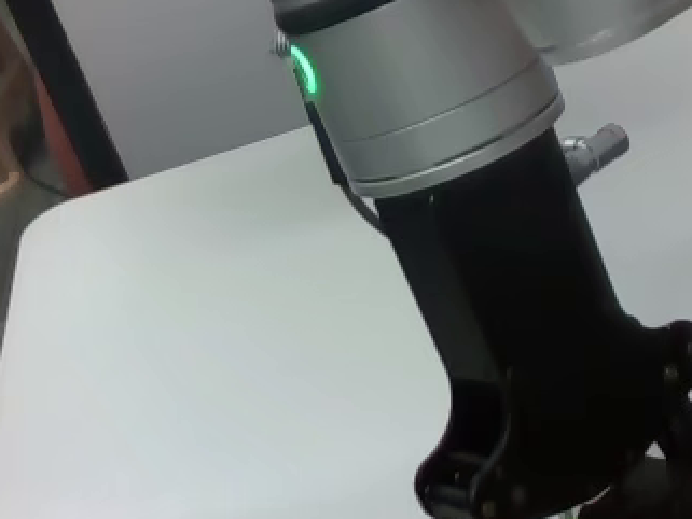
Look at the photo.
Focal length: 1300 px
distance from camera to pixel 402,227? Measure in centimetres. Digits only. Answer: 31.1
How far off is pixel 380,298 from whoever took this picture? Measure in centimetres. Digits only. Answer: 58.2
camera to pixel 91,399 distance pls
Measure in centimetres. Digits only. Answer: 58.1
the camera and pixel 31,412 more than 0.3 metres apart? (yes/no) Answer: Yes
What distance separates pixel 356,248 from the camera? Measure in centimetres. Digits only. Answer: 62.2
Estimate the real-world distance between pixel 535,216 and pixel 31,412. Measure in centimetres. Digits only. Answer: 34.5
